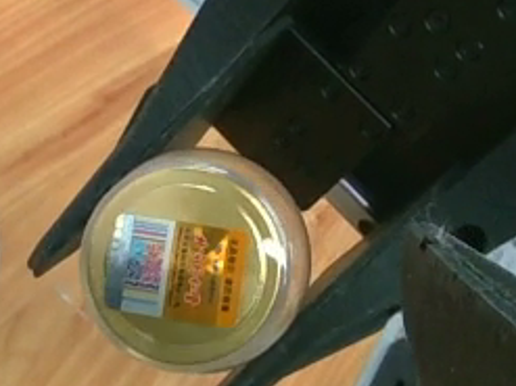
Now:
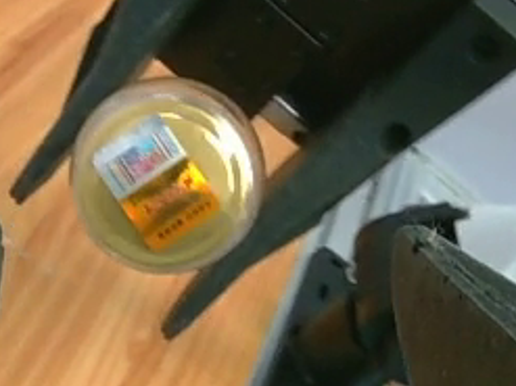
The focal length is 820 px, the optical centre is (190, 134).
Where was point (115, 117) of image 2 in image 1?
[139, 186]
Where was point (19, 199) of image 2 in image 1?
[38, 263]
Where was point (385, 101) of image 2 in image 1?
[455, 194]
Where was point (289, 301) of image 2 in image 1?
out of view
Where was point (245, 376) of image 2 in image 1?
out of view
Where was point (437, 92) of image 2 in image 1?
out of view
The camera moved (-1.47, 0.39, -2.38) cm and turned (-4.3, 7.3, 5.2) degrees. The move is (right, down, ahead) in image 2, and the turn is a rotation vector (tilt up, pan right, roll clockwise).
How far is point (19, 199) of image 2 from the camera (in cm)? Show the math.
Match in image 1: (38, 263)
Lens distortion: small
Corrected for the turn = (38, 263) rotated by (4.3, -7.3, -5.2) degrees = (-61, 222)
Disparity in x = -61 - 19 = -80 px
Pixels from centre = -61 - 190 = -251 px
Depth = (focal length · move right - pixels from centre · move ahead) / disparity = (820 · (-1.47) - (-251) · (-2.38)) / (-80) = (-1205.4 - 597.38) / (-80) = -1802.78 / (-80) = 22.5 cm
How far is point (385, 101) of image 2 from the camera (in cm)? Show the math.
Match in image 1: (455, 194)
Lens distortion: small
Corrected for the turn = (455, 194) rotated by (4.3, -7.3, -5.2) degrees = (345, 113)
Disparity in x = 345 - 385 = -40 px
Pixels from centre = 345 - 190 = 155 px
Depth = (focal length · move right - pixels from centre · move ahead) / disparity = (820 · (-1.47) - 155 · (-2.38)) / (-40) = (-1205.4 - (-368.9)) / (-40) = -836.5 / (-40) = 20.9 cm
